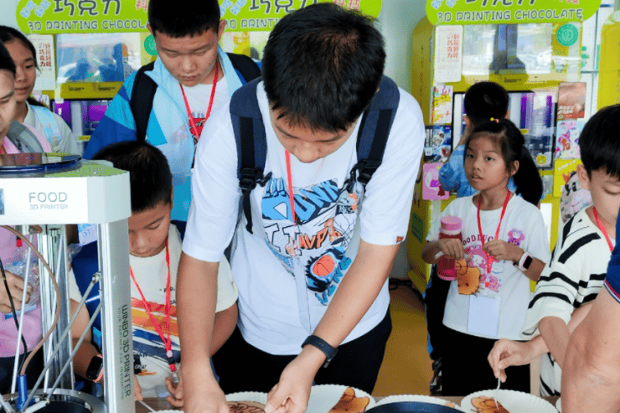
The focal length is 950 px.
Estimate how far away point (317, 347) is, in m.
1.635
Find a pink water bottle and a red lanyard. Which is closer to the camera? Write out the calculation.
Pink water bottle: at (449, 232), depth ≈ 273.5 cm
Red lanyard: at (166, 312), depth ≈ 212.0 cm
Comparison: 212.0 < 273.5
Answer: red lanyard
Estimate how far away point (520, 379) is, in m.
2.698
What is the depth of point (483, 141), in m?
2.878
